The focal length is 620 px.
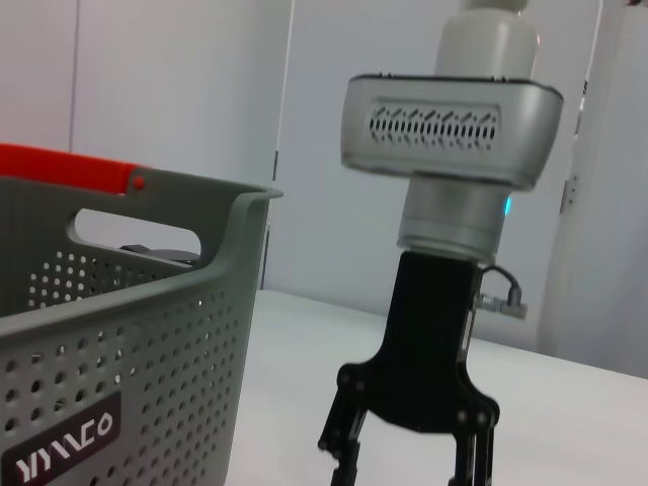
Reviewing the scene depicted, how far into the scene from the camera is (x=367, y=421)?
0.52 metres

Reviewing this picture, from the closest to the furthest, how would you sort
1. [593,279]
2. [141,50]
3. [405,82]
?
[405,82], [141,50], [593,279]

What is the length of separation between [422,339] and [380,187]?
1.902ft

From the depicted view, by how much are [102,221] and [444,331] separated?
0.44 metres

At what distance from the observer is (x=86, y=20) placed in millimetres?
548

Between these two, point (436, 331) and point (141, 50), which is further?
point (141, 50)

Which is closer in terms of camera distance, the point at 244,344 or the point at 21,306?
the point at 244,344

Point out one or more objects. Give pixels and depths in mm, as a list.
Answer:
- bin (123,334): 249 mm

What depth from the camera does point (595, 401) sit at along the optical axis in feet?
2.06

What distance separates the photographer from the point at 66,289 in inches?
17.95

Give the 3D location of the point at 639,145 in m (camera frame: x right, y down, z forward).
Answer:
(0.388, -0.123, 0.752)

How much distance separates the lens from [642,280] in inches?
30.20

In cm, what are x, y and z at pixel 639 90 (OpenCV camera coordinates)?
(38.5, -18.8, 74.5)

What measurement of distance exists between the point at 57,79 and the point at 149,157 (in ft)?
0.46

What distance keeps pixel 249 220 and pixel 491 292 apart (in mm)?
559

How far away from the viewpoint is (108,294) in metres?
0.24

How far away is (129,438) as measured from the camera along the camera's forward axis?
0.875ft

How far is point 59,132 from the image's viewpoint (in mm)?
538
